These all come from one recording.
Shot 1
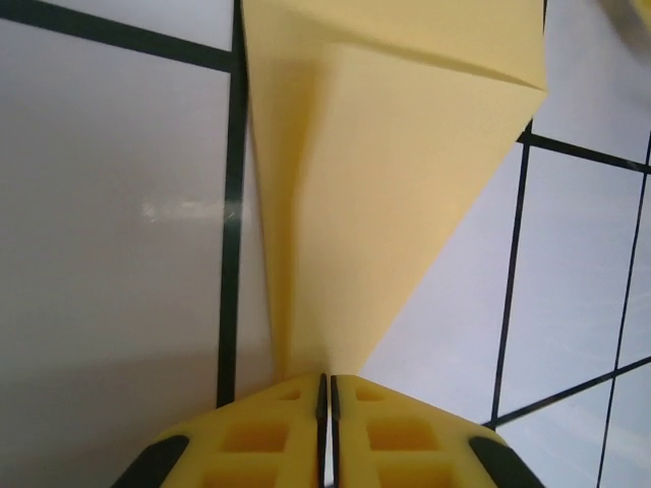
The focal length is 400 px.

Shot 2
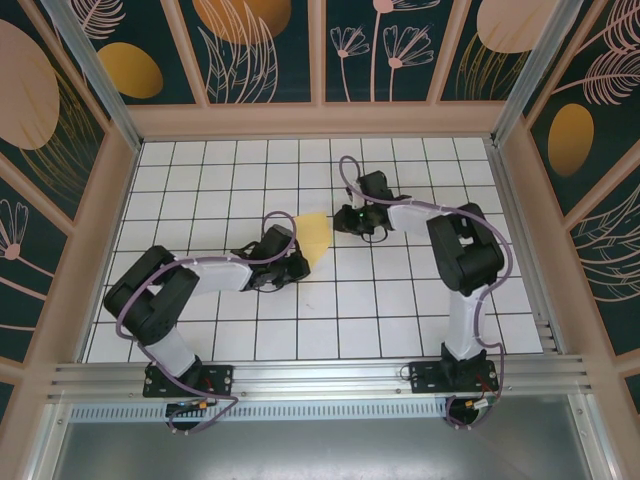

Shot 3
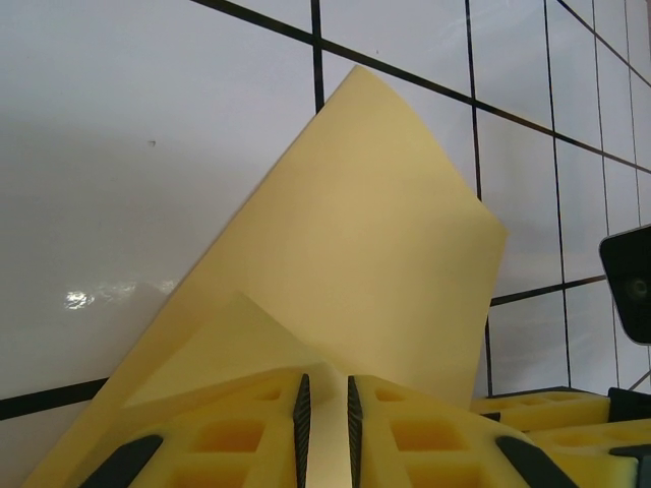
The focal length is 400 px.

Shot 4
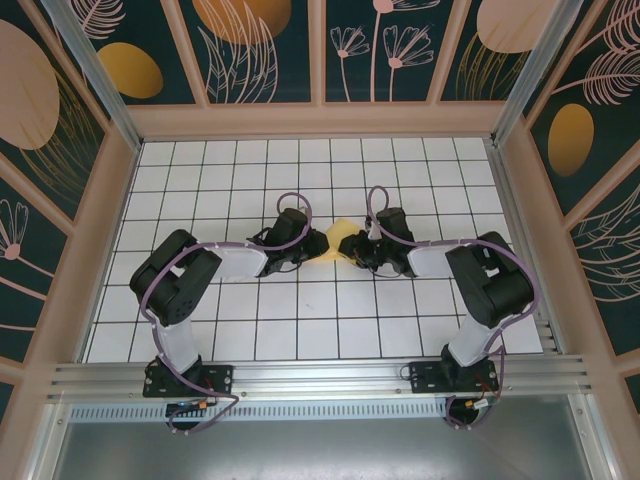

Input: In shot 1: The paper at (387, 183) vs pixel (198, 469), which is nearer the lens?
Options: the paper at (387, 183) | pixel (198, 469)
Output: pixel (198, 469)
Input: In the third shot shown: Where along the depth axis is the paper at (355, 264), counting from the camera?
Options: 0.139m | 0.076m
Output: 0.139m
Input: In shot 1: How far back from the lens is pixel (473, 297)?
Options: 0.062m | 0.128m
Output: 0.128m
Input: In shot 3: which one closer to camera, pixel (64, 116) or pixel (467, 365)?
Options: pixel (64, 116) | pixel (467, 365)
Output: pixel (64, 116)
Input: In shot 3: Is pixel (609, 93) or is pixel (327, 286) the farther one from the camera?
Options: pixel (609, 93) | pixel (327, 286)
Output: pixel (609, 93)
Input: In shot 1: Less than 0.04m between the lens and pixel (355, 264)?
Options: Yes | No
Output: No
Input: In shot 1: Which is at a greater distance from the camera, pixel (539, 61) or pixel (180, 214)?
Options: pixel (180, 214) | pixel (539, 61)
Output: pixel (539, 61)
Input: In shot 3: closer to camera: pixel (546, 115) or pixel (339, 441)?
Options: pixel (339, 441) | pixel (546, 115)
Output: pixel (339, 441)
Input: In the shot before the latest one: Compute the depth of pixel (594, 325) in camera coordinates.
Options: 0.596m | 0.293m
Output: 0.293m
